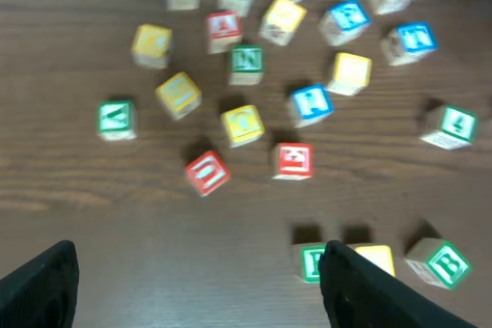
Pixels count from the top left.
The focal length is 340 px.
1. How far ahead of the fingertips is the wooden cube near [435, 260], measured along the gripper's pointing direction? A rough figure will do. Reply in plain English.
14cm from the fingertips.
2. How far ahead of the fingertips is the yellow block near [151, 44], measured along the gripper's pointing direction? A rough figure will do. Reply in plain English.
27cm from the fingertips.
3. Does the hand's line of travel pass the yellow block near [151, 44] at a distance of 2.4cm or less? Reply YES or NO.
NO
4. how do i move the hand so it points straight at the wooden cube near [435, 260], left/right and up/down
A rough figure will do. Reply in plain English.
Slide 21cm to the right and 15cm down.
